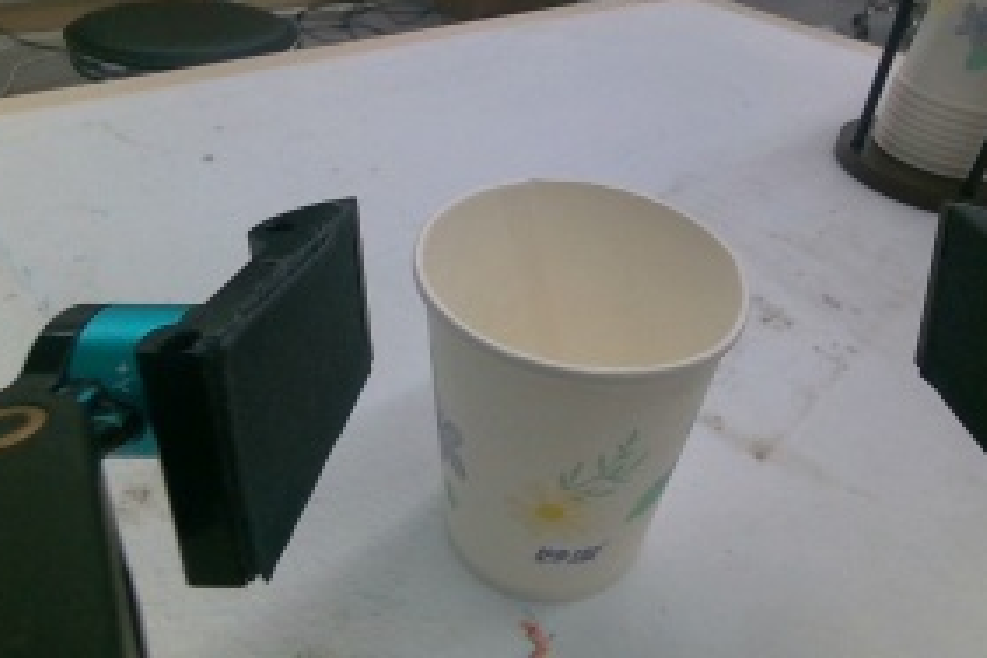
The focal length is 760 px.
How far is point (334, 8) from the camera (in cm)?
265.5
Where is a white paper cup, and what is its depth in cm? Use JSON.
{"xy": [586, 288], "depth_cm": 19.8}
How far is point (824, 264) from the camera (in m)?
0.34
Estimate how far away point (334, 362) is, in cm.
9.2
